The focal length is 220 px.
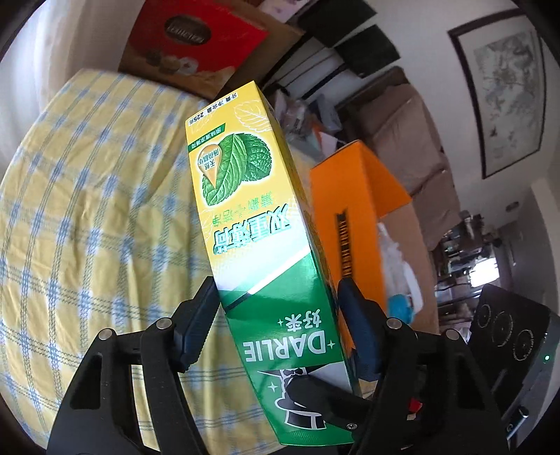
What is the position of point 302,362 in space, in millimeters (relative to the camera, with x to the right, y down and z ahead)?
(12, 67, 91)

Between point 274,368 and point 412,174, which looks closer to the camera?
point 274,368

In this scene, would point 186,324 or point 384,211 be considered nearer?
point 186,324

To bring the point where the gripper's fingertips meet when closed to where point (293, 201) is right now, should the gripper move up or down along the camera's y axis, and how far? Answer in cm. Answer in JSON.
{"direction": "up", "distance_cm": 4.6}

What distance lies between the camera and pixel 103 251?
0.396ft

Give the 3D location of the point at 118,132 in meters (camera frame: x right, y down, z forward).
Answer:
(-0.151, -0.088, 0.150)

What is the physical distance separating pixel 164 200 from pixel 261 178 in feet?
0.36

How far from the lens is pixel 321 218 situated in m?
0.29

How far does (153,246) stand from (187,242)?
31 millimetres

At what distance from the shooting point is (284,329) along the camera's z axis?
0.10 metres

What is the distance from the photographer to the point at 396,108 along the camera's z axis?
0.79m

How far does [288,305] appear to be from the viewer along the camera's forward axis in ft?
0.32

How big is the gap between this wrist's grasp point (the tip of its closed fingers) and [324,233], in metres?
0.16

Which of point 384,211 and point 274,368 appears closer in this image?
point 274,368

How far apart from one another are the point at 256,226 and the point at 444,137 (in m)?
1.67

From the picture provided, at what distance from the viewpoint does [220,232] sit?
111 millimetres

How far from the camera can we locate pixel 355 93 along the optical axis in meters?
0.91

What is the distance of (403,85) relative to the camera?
755 millimetres

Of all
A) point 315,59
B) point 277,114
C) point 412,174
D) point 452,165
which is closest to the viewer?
point 277,114

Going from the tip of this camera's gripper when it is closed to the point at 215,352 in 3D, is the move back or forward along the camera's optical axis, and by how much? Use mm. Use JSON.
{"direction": "forward", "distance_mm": 21}

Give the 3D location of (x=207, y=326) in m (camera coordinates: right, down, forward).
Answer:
(-0.032, 0.046, 0.089)

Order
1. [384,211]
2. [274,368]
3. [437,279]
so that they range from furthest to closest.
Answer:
1. [437,279]
2. [384,211]
3. [274,368]

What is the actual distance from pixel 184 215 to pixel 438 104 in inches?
57.40

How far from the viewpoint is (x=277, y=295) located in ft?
0.32

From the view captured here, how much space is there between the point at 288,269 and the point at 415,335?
0.06 m

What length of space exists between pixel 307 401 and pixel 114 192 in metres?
0.20

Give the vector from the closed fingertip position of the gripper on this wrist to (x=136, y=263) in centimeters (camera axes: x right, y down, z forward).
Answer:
(-10.7, -0.6, 0.6)
